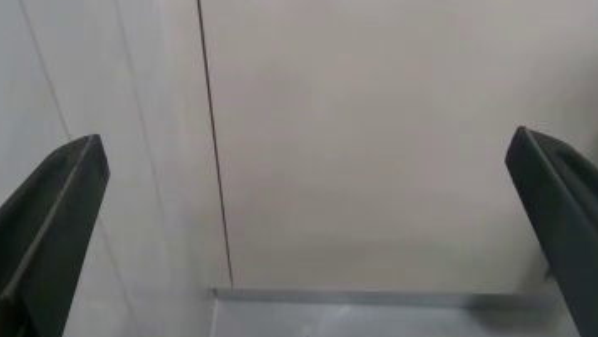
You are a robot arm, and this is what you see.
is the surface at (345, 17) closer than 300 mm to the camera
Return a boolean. False
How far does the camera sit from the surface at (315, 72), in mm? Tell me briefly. It's 504 mm away.
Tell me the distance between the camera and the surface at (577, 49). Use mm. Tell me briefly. It's about 524 mm away.
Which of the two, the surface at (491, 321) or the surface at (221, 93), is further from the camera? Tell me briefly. I think the surface at (491, 321).
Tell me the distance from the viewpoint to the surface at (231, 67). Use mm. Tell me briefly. It's 496 mm away.
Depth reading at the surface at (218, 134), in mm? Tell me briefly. About 535 mm from the camera.
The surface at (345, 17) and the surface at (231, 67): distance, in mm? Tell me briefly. Just about 110 mm.
